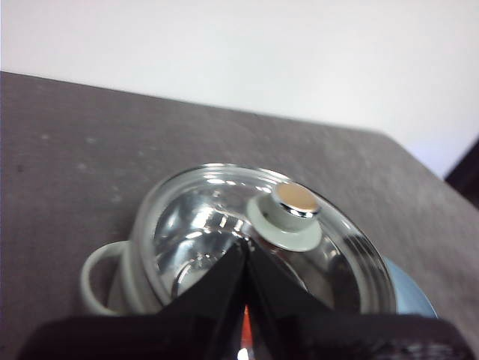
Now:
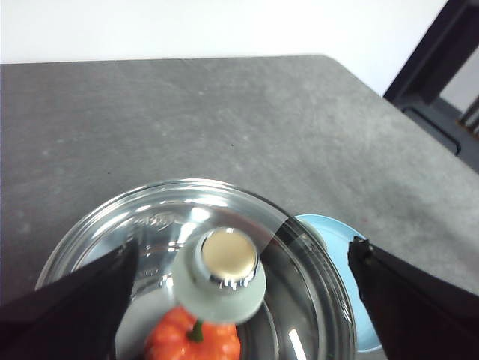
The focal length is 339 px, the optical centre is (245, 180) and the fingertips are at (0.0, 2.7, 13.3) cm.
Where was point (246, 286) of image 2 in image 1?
[306, 220]
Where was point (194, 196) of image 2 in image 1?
[261, 184]
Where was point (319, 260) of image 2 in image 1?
[365, 249]
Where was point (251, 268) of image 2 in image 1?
[311, 211]
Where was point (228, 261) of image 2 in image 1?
[295, 201]
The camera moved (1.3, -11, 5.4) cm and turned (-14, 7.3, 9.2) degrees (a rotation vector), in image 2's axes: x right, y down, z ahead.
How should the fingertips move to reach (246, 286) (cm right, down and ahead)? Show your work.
In image 1: (306, 220)
Lens distortion: small
Without the rotation = (306, 220) rotated by (14, -7.3, -9.2) degrees = (261, 130)
Disparity in y = 130 - 286 = -156 px
Pixels from centre = 130 - 180 = -50 px
Depth = (focal length × move down - pixels from centre × move ahead) / disparity = (339 × (-11) - (-50) × 5.4) / (-156) = (-3729 - (-270)) / (-156) = -3459 / (-156) = 22.2 cm
Right of the camera = (x - centre x) × depth / focal length = (246 - 245) × 22.2 / 339 = 0.1 cm
Down from the camera = (y - centre y) × depth / focal length = (286 - 180) × 22.2 / 339 = 6.9 cm
Offset = (right, down, depth) - fingertips = (0.1, 6.9, 22.2) - (0.0, 2.7, 13.3) = (0.1, 4.2, 8.9) cm
Is that point where the fingertips would close? no
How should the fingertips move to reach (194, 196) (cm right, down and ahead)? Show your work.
In image 1: (261, 184)
Lens distortion: small
Without the rotation = (261, 184) rotated by (14, -7.3, -9.2) degrees = (211, 101)
Disparity in y = 101 - 196 = -95 px
Pixels from centre = 101 - 180 = -79 px
Depth = (focal length × move down - pixels from centre × move ahead) / disparity = (339 × (-11) - (-79) × 5.4) / (-95) = (-3729 - (-426.6)) / (-95) = -3302.4 / (-95) = 34.8 cm
Right of the camera = (x - centre x) × depth / focal length = (194 - 245) × 34.8 / 339 = -5.2 cm
Down from the camera = (y - centre y) × depth / focal length = (196 - 180) × 34.8 / 339 = 1.6 cm
Offset = (right, down, depth) - fingertips = (-5.2, 1.6, 34.8) - (0.0, 2.7, 13.3) = (-5.2, -1.1, 21.5) cm
Is that point where the fingertips would close? no
